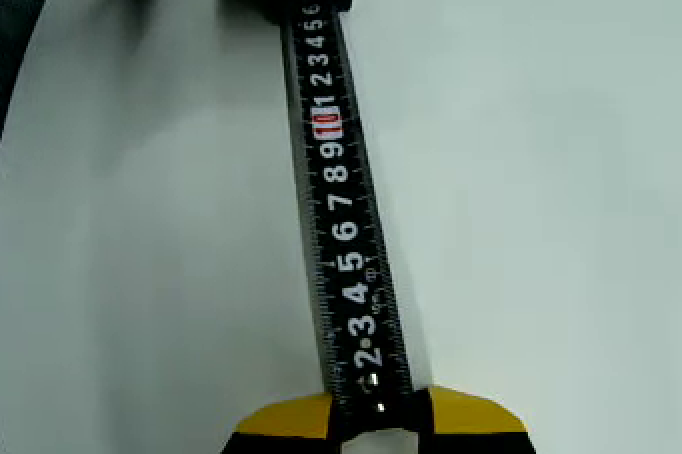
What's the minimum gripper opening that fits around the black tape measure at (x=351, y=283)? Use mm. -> 23
